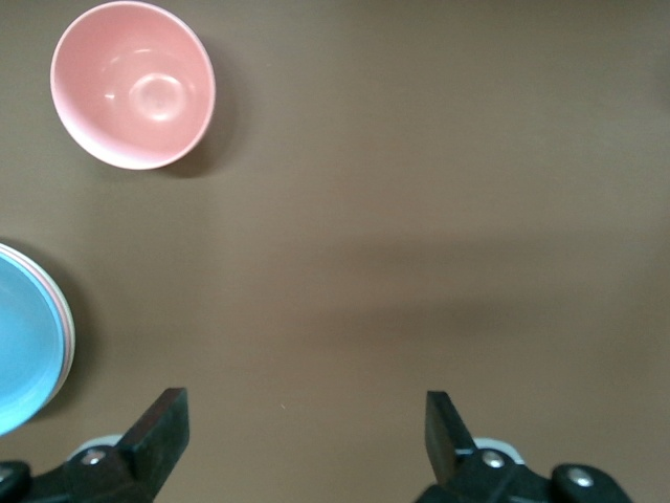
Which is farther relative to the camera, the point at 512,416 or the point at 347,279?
the point at 512,416

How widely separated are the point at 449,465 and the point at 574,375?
42.6 centimetres

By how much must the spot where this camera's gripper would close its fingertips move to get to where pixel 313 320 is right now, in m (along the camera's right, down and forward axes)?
(-0.015, 0.012, 0.272)

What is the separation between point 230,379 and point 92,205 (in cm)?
23.1

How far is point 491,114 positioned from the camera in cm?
41.2

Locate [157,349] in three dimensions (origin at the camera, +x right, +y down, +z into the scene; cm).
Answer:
(-19.4, 10.4, 43.4)

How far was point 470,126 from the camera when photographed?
1.353 feet

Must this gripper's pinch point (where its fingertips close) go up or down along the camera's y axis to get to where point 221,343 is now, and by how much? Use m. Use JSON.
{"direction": "down", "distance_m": 0.037}

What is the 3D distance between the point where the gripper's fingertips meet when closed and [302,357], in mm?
285

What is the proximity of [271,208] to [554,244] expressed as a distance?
0.999ft

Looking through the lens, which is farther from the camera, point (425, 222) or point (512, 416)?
point (512, 416)

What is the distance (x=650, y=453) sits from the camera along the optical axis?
48.2 centimetres

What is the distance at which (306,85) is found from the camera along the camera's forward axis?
399 millimetres

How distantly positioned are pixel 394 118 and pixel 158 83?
22.9 cm

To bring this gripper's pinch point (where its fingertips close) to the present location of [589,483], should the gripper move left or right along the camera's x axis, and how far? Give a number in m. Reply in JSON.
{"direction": "right", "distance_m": 0.069}

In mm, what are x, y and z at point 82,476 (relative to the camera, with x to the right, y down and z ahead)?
(-62, 54, 97)

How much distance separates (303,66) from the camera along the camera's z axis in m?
0.396

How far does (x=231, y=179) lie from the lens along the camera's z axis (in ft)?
1.344

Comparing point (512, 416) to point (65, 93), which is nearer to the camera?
point (65, 93)

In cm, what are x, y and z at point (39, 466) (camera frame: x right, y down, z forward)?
(-33.2, 23.8, 44.8)

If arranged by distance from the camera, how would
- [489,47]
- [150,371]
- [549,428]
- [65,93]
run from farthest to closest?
[549,428] → [150,371] → [489,47] → [65,93]

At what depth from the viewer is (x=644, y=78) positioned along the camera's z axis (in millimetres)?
414

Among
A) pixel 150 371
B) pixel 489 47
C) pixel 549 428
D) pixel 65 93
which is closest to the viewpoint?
pixel 65 93

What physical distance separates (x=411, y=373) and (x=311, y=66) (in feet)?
1.113

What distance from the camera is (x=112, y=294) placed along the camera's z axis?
42.2 cm

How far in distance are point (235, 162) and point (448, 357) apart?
1.014 ft

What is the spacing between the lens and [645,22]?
15.96 inches
